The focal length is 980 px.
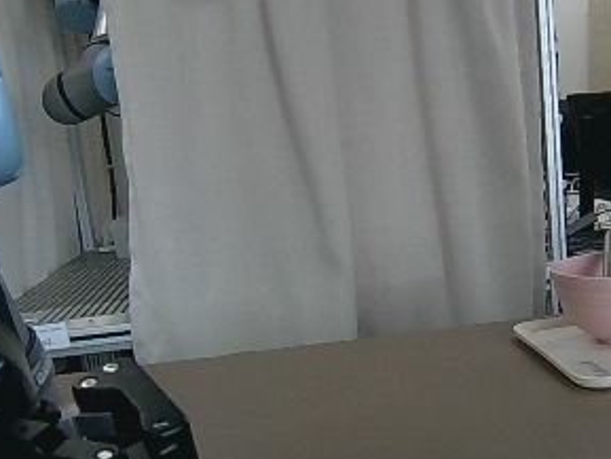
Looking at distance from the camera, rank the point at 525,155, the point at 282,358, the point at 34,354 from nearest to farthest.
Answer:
the point at 34,354
the point at 282,358
the point at 525,155

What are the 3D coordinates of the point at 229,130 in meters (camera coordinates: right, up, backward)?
(-0.144, 0.190, -1.952)

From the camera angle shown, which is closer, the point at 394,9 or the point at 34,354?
the point at 34,354

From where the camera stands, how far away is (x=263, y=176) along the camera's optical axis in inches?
76.63

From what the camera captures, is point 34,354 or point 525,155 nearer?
point 34,354

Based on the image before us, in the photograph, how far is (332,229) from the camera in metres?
1.928

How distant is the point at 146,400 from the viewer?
0.307 meters

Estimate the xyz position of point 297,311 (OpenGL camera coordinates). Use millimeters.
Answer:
(-17, -163, -1943)

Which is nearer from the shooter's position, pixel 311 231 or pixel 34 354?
pixel 34 354

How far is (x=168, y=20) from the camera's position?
6.387 ft

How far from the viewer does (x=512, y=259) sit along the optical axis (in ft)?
6.291

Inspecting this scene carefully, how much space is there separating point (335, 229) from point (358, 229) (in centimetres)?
5.2

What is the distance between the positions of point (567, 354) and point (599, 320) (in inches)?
2.19

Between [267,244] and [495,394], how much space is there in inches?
37.99

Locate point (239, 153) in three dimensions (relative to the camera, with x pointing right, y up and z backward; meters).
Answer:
(-0.125, 0.146, -1.951)

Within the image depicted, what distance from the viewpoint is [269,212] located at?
6.383ft

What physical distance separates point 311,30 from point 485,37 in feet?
1.083

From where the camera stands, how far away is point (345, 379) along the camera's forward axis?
1.170m

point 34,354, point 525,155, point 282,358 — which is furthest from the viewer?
point 525,155

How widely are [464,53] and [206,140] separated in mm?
526

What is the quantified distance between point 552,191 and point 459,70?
0.995ft

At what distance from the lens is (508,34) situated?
1.891 metres

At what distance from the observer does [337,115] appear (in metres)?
1.937
